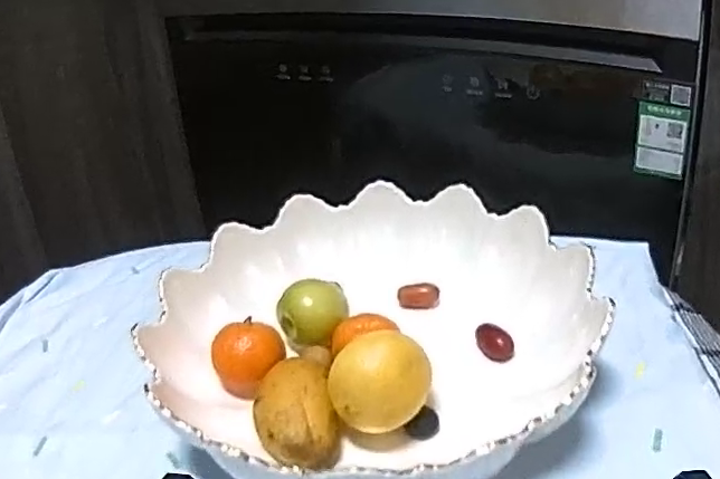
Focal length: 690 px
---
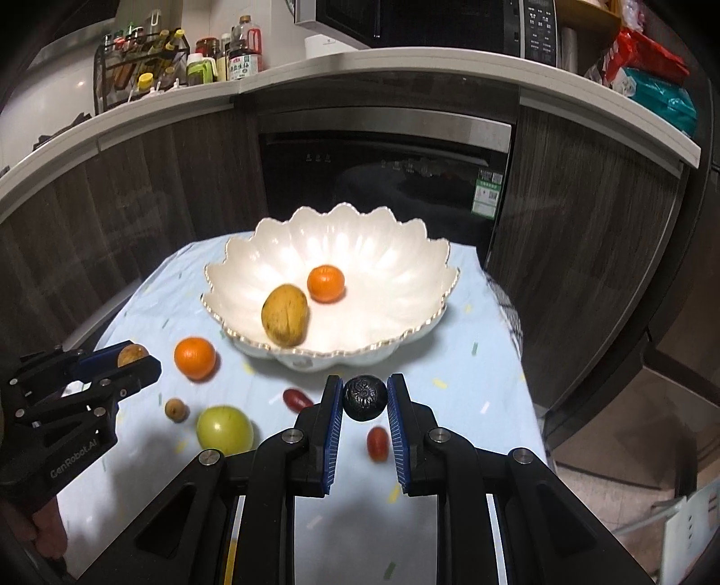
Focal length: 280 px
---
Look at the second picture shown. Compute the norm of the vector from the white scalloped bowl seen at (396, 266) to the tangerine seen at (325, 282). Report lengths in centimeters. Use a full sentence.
Between the white scalloped bowl seen at (396, 266) and the tangerine seen at (325, 282), the distance is 10.5 centimetres.
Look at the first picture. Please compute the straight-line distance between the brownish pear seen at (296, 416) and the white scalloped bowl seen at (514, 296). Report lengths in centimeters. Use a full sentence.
A straight line from the brownish pear seen at (296, 416) to the white scalloped bowl seen at (514, 296) would be 17.9 centimetres long.
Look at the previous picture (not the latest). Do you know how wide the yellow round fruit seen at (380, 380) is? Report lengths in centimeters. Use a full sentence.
The yellow round fruit seen at (380, 380) is roughly 5.7 centimetres across.
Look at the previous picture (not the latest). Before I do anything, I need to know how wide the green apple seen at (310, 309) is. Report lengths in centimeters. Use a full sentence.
Measured across, the green apple seen at (310, 309) comes to 4.6 centimetres.
